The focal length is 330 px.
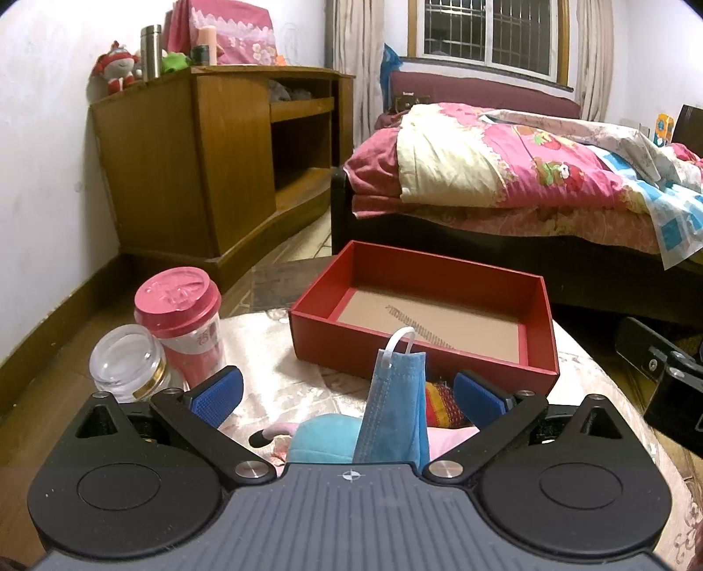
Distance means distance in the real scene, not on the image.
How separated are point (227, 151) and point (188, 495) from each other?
33.73 inches

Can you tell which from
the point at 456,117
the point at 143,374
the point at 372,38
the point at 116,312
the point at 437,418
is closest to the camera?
the point at 143,374

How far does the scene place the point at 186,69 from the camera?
1.722ft

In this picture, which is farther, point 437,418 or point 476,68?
point 476,68

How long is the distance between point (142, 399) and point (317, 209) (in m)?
1.157

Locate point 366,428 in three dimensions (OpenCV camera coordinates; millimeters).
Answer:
(7, 67, 158)

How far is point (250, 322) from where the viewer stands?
0.416 metres

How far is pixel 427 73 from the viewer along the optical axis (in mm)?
2227

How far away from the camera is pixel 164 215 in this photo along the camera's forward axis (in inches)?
30.60

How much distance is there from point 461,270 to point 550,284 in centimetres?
29.2

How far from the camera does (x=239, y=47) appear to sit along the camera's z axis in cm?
105.6

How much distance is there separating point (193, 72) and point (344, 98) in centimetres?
105.8

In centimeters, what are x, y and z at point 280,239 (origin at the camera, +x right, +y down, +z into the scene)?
(-24.7, -19.7, 110.5)

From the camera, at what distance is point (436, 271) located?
1.457ft

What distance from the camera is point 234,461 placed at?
0.061 meters

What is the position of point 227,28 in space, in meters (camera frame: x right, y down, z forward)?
(-0.519, -1.120, 0.952)

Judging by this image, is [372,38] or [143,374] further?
[372,38]

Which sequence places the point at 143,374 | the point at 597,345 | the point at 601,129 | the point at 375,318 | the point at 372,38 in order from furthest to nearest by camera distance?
1. the point at 372,38
2. the point at 597,345
3. the point at 601,129
4. the point at 375,318
5. the point at 143,374

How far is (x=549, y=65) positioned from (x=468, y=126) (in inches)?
104.97

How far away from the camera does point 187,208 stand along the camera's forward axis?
0.747 metres

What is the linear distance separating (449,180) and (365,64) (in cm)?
236.5

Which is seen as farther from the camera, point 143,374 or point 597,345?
point 597,345

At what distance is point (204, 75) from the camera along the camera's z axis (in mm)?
565
